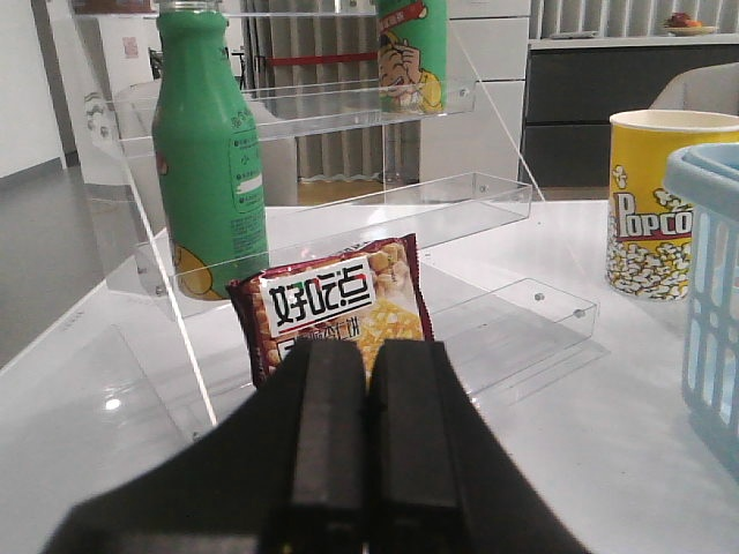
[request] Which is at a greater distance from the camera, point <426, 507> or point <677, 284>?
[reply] point <677, 284>
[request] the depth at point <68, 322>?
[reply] 574 millimeters
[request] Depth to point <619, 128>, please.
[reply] 551 millimeters
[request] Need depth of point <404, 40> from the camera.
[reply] 507 millimeters
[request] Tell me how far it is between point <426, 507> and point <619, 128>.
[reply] 556 millimeters
